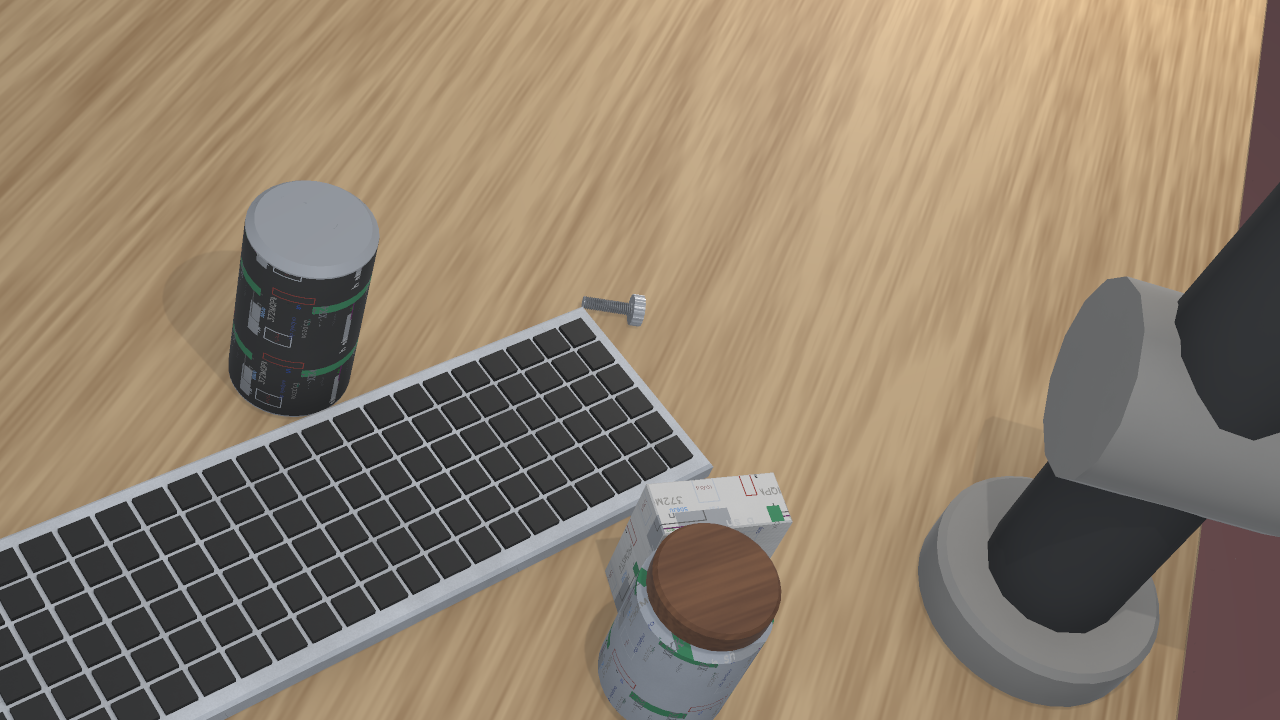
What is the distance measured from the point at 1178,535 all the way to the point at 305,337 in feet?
1.477

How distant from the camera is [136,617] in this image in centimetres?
74.8

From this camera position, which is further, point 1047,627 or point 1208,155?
point 1208,155

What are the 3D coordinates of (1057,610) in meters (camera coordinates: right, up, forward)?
(0.224, -0.134, 0.854)

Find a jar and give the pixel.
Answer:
(689, 625)

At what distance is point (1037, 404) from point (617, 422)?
296 millimetres

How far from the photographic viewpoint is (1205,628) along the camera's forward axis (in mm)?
2136

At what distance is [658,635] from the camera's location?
74.2cm

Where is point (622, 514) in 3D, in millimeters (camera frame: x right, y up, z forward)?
(-10, -84, 870)

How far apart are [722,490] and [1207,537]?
1638 mm

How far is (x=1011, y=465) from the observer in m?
0.984

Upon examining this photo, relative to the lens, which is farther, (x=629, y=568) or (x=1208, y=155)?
(x=1208, y=155)

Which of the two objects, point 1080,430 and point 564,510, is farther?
point 564,510

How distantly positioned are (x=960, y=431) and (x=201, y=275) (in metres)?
0.466

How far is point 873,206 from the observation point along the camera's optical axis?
110.3cm

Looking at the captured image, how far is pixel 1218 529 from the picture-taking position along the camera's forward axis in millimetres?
2259

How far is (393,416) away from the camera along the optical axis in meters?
0.860

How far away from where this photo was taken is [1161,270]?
1144 millimetres

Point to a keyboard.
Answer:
(329, 531)
